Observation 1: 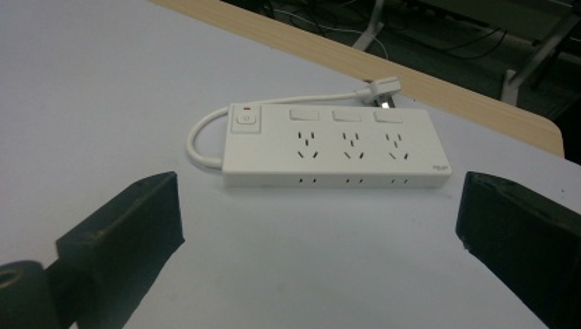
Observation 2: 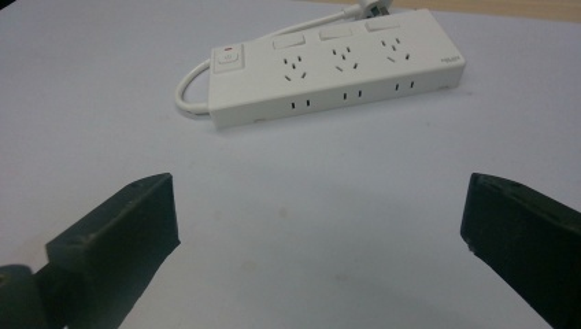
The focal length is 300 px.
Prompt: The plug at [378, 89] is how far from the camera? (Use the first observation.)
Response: about 32.5 cm

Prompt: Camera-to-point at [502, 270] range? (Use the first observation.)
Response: about 7.7 cm

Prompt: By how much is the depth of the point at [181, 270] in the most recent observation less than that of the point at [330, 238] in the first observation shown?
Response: 6.2 cm

